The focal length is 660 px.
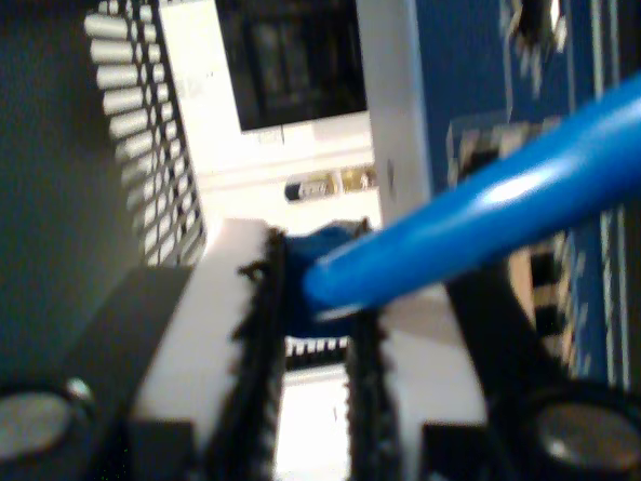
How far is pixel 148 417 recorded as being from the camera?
6.5cm

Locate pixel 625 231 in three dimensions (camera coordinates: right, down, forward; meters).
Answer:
(0.081, -0.002, 0.174)

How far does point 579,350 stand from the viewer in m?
0.190

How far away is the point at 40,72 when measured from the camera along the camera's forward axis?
332 millimetres

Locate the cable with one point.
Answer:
[523,191]

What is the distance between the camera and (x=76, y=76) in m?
0.370

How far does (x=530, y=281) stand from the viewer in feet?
0.615

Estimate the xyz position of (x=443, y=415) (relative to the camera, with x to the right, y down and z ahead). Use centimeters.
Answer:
(1.2, 1.7, 6.5)

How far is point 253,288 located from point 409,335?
2.2cm

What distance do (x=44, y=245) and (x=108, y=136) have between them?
109 mm

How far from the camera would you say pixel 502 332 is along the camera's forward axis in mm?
78

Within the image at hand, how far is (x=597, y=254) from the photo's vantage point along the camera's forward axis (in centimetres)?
17.9

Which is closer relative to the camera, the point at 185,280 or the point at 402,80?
the point at 185,280

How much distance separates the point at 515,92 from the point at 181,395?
135 millimetres

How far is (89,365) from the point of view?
0.233 ft

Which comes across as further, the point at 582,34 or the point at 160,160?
the point at 160,160

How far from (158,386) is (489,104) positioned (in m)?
0.132

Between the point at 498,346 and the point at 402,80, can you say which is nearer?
the point at 498,346
